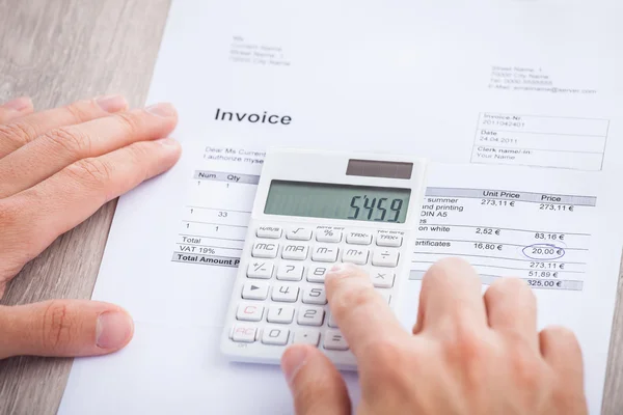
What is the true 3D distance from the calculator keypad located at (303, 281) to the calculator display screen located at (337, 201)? 1.5 inches
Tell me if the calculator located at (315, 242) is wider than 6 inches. nope
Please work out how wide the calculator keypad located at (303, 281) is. 2.4 inches
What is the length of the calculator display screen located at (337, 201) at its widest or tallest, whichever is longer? 2.3 inches
